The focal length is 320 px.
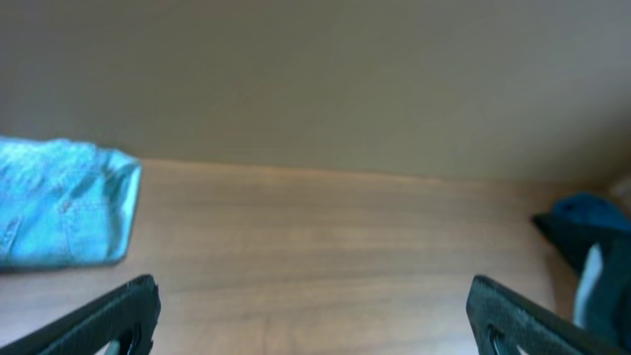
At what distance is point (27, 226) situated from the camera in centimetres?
37.8

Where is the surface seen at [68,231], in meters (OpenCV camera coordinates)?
(-0.303, 0.065, 0.387)

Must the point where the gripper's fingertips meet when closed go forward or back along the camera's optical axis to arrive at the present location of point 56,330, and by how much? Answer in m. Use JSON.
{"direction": "back", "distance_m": 0.033}

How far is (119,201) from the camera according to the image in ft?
1.539

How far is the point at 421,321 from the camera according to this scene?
0.461m

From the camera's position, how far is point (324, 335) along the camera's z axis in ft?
1.362

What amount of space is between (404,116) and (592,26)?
0.296 metres

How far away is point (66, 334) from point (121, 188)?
0.489m

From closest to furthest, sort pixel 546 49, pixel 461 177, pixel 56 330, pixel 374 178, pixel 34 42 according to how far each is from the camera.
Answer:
pixel 56 330 < pixel 34 42 < pixel 546 49 < pixel 374 178 < pixel 461 177

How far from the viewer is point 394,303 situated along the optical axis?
0.472 meters

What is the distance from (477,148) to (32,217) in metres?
0.738

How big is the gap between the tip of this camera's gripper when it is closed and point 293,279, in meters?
0.382

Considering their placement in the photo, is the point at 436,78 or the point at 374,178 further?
the point at 374,178

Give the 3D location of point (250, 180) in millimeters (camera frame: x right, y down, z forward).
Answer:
(-117, 4, 571)

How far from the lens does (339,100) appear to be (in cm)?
51.2

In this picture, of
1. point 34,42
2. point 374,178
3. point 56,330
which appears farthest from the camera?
point 374,178

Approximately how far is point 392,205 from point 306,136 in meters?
0.214

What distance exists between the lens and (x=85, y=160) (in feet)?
1.423

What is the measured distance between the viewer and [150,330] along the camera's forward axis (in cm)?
9.1

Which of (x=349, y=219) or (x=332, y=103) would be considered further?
(x=349, y=219)

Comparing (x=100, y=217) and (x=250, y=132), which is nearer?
(x=100, y=217)

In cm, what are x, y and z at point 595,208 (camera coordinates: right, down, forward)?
(61.7, 6.6, 69.8)

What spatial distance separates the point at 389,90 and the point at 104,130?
1.485 ft

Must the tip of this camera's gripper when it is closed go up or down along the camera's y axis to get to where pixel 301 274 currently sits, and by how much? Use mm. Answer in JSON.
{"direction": "down", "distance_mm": 107}

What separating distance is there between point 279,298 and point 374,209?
0.248 m

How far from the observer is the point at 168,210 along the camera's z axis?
488 millimetres

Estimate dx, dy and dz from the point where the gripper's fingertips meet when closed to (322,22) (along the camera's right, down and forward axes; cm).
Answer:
(0.9, -23.5, 31.6)
